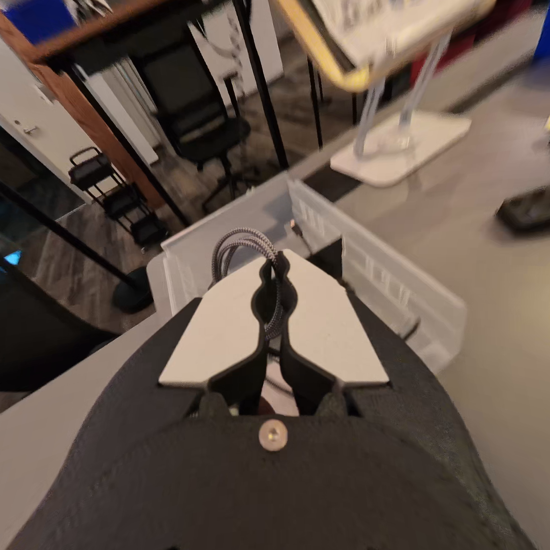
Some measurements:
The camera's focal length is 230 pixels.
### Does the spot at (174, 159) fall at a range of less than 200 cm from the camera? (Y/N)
N

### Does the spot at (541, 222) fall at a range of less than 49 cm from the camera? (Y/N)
Y

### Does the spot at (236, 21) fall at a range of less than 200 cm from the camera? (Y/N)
N

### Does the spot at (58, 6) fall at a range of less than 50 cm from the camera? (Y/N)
N

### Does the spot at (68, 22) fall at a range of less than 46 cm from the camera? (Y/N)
N

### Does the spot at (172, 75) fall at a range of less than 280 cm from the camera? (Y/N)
Y

